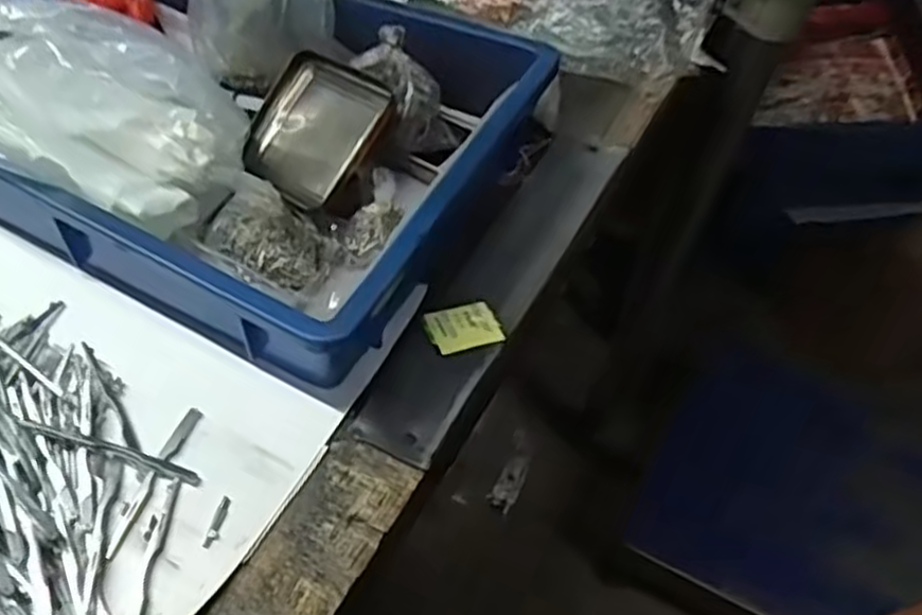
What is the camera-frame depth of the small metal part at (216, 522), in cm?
43.0
